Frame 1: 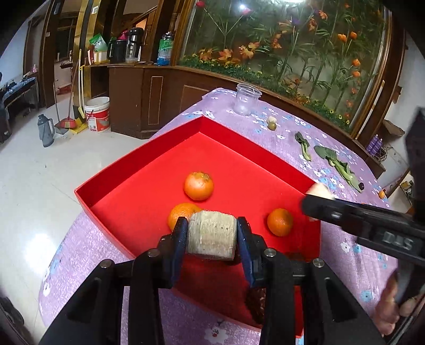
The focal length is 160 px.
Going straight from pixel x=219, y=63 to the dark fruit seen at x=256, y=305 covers 56.8 inches.
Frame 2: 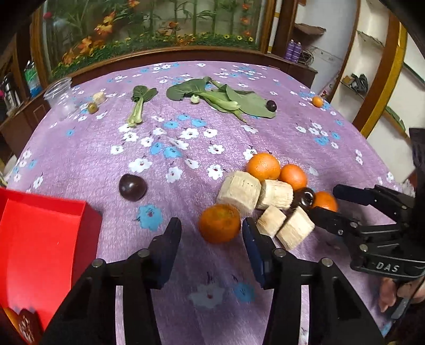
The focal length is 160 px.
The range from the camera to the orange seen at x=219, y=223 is 4.5 inches.
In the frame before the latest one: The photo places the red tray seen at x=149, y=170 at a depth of 7.6 inches.
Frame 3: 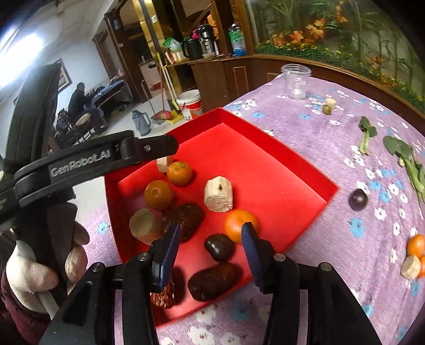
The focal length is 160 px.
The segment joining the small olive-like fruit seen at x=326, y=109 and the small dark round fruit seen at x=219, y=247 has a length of 14.2 inches.
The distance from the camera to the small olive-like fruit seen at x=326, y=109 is 10.5 inches.
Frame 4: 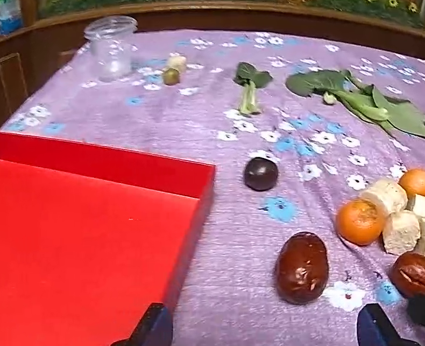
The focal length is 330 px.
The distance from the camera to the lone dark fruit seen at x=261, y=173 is 10.3 inches.
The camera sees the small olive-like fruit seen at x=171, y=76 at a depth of 17.4 inches.
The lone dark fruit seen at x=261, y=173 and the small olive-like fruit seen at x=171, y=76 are 9.6 inches apart.
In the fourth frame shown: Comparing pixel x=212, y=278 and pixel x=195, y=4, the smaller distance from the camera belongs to pixel x=212, y=278.
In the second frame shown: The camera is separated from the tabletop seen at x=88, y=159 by 6.9 inches.
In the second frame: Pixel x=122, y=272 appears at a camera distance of 2.5 inches.
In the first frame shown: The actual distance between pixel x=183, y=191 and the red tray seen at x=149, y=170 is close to 2.1 inches.
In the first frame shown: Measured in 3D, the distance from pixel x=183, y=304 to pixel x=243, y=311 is 2.1 inches.
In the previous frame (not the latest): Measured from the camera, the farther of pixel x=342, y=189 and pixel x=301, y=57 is pixel x=301, y=57.
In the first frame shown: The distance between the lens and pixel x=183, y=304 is 4.3 inches.
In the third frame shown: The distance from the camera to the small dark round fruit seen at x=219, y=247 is 5.6 inches.
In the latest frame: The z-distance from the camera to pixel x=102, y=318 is 6.8 inches.
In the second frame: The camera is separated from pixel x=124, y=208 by 5.7 inches.
